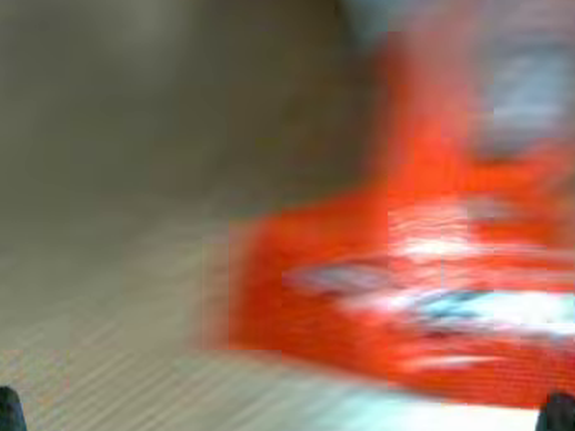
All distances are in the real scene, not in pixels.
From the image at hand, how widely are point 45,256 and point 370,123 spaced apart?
0.113m

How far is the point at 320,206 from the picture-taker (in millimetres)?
180

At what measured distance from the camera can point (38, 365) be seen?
16.8 centimetres

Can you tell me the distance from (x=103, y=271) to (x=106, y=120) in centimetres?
4.8

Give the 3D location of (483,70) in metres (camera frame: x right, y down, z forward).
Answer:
(0.065, -0.048, 0.181)

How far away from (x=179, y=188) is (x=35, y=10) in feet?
0.227

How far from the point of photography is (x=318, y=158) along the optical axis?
0.586ft

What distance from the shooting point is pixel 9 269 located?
0.166 m

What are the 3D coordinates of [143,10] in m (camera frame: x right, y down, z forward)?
(-0.045, -0.064, 0.168)

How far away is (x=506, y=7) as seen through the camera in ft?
0.589

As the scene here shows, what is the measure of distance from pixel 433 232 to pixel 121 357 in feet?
0.353

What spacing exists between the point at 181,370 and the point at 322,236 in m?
0.064

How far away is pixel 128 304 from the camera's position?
0.172 m

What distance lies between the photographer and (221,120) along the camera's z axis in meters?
0.173

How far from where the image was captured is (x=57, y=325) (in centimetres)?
16.9

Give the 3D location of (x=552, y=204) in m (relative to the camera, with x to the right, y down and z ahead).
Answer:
(0.093, -0.004, 0.189)

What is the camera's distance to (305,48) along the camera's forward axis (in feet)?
0.578

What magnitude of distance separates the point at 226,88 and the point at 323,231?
0.181ft
